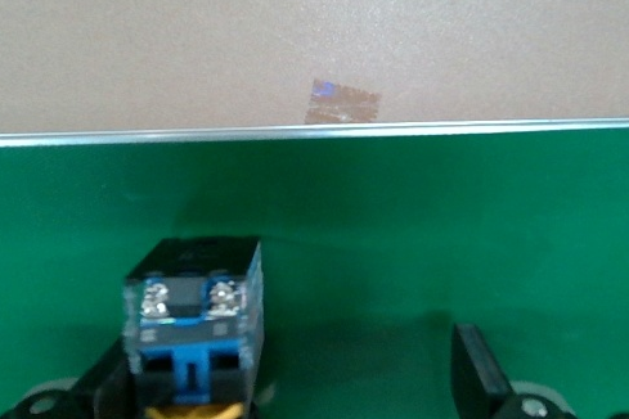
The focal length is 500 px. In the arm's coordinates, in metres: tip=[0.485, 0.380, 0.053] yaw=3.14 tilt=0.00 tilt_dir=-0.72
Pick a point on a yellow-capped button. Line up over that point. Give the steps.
Yellow-capped button: pixel (193, 342)
Where the gripper would land: (311, 337)
Error right in the picture ≈ -0.025 m
Error up in the picture ≈ 0.020 m
Picture right, in the arm's axes = (cos(yaw), sin(yaw)) = (cos(3.14), sin(3.14)) = (-1.000, 0.002)
Picture up, in the arm's axes = (-sin(yaw), cos(yaw)) = (-0.002, -1.000)
Move = error right × picture right + error up × picture up = -0.025 × (-1.000, 0.002) + 0.020 × (-0.002, -1.000) = (0.025, -0.020) m
New position = tip + move = (0.485, 0.380) + (0.025, -0.020) = (0.510, 0.360) m
Length of the move = √(0.025² + (-0.020)²) = 0.032 m
Lined up before moving (within 0.02 m)? 0.032 ≥ 0.02, so no
